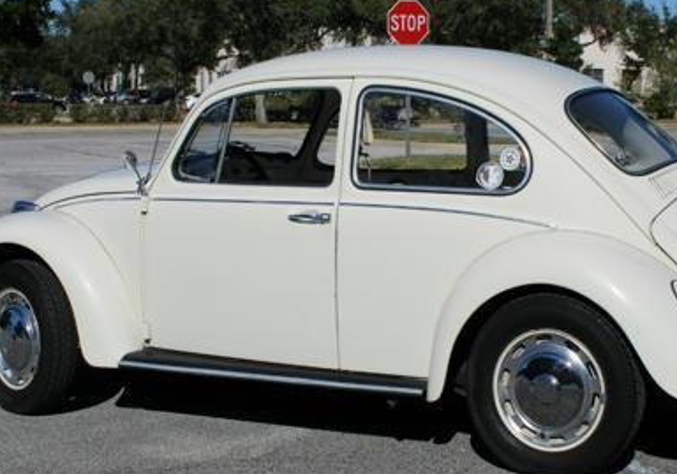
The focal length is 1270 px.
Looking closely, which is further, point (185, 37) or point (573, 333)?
point (185, 37)

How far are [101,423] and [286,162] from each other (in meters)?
1.58

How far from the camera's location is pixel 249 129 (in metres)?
5.46

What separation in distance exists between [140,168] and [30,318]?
945mm

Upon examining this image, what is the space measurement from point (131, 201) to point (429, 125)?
1506 mm

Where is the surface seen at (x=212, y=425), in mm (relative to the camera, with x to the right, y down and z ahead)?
(-620, 930, 6284)

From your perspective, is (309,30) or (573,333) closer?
(573,333)

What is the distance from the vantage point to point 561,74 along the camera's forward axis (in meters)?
6.05

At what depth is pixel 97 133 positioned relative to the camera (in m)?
45.0

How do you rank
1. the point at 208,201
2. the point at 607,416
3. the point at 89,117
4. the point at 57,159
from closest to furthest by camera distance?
the point at 607,416, the point at 208,201, the point at 57,159, the point at 89,117

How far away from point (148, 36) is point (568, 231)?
7371 cm

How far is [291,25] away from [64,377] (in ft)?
170

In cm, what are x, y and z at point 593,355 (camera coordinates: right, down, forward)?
(103, 48, 509)

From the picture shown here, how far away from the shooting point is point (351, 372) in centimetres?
569

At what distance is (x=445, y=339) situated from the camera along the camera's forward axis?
5364 millimetres

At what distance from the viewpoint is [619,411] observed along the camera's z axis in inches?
200

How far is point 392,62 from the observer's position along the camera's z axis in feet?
19.3

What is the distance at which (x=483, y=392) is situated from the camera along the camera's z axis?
534 centimetres

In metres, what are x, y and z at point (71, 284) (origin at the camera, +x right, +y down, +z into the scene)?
(-1.28, 0.23, 6.18)

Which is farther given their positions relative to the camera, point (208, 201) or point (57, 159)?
point (57, 159)

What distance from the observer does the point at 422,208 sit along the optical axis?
218 inches

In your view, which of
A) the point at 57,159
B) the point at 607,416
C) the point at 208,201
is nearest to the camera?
the point at 607,416

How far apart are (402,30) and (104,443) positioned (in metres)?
16.3
